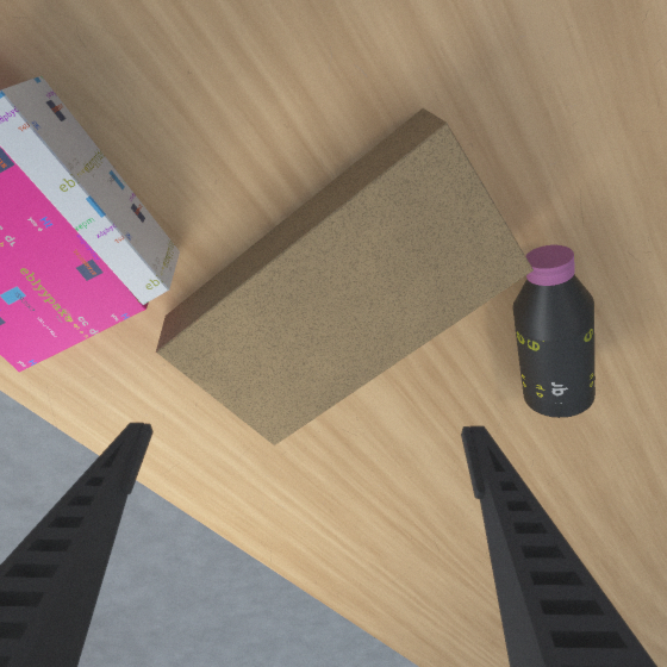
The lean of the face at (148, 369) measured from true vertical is 90 degrees.
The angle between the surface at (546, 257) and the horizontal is 90 degrees.
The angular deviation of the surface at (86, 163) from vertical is 0 degrees.
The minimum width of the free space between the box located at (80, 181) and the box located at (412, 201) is 3 cm.
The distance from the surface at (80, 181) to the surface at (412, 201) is 17 cm.
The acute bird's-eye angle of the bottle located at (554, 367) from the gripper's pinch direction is 73 degrees.
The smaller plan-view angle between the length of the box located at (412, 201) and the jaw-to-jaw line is 37 degrees.
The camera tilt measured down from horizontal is 57 degrees.
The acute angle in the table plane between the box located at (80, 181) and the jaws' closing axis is 62 degrees.
